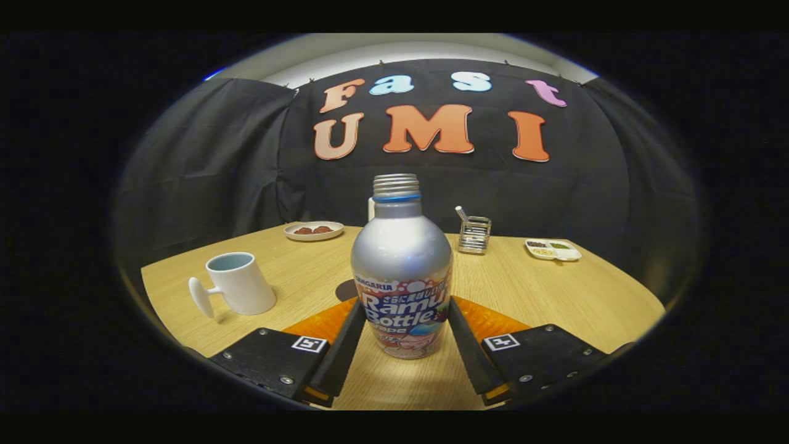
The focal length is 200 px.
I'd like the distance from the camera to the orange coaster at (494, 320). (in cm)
10.1 cm
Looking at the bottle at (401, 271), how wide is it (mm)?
59 mm
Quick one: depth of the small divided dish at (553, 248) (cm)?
48.7 cm
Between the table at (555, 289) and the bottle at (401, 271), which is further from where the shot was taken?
The table
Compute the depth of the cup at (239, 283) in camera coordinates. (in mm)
188 mm
